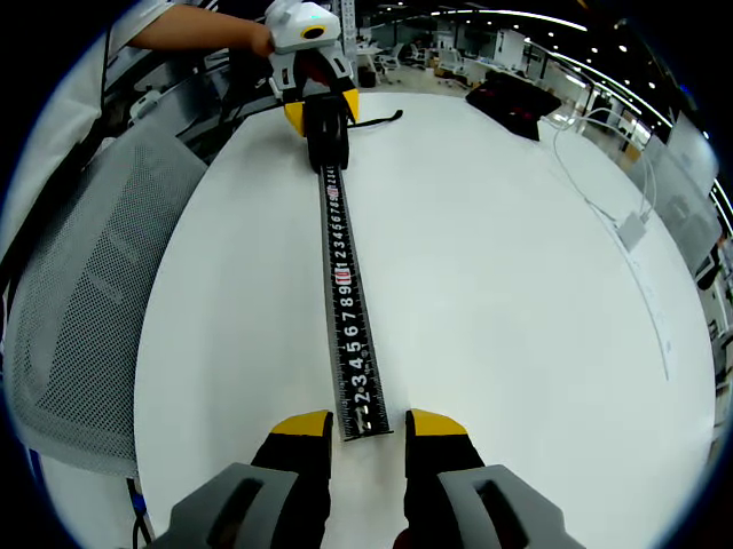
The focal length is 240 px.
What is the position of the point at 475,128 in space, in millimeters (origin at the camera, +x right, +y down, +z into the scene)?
(189, -293, 332)

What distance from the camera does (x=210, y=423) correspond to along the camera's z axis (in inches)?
4.83

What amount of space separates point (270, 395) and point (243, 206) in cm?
19.6

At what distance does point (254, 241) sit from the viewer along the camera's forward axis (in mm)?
198

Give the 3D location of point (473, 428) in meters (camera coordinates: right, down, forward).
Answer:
(0.065, 0.086, 0.125)

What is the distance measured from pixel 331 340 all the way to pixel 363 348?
0.021 m

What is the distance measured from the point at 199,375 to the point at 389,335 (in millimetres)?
143

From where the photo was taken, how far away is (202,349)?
14.8cm

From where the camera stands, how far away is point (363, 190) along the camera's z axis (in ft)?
0.748

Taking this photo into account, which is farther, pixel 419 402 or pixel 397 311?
pixel 397 311

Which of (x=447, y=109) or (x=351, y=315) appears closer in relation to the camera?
(x=351, y=315)

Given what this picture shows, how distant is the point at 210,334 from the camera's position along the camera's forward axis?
155mm

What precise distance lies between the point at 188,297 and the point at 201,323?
3.4 centimetres

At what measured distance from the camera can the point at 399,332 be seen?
15.8 cm

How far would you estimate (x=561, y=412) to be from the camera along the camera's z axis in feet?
0.404

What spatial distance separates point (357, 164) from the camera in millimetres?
255

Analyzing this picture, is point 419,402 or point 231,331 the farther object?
point 231,331

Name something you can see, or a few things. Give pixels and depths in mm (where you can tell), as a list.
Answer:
- dark tape measure [329, 135]: 208 mm
- grey mesh chair [80, 299]
- blade [343, 287]: 160 mm
